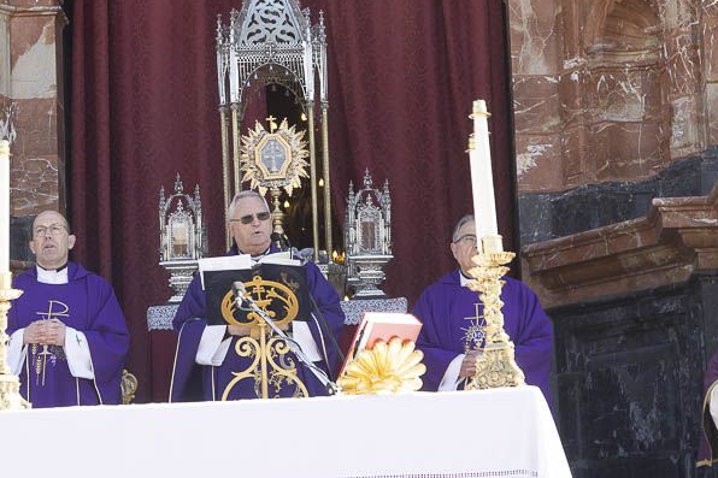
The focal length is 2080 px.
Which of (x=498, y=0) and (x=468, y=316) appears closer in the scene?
(x=468, y=316)

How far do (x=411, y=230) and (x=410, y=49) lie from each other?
1.08 metres

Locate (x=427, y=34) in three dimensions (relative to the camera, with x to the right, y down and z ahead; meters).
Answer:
(0.40, -1.20, 12.16)

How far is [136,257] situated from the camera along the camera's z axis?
1185 centimetres

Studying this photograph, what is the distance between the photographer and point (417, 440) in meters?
6.28

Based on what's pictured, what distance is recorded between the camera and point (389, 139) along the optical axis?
12.0 metres

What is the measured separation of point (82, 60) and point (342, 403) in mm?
6226

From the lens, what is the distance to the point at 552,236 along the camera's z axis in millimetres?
11405

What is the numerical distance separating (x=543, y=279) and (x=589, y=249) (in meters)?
0.43

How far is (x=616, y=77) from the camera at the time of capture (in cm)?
1150

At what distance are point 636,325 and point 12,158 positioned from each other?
3576 millimetres

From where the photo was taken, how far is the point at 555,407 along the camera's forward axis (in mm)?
10909

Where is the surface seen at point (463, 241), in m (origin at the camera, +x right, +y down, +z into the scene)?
(0.44, 0.01, 8.93)

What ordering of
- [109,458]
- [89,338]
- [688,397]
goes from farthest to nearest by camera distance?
[688,397], [89,338], [109,458]

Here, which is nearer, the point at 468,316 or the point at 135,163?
the point at 468,316

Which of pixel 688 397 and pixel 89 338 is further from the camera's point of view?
pixel 688 397

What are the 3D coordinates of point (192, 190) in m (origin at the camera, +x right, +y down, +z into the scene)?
(-0.97, -0.28, 12.04)

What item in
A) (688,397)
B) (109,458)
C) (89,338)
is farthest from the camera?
(688,397)

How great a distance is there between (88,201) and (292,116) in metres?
1.29

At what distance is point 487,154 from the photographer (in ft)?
20.9

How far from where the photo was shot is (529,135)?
11.6 m

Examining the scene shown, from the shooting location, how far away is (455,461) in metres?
6.25

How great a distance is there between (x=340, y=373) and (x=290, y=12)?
399 cm
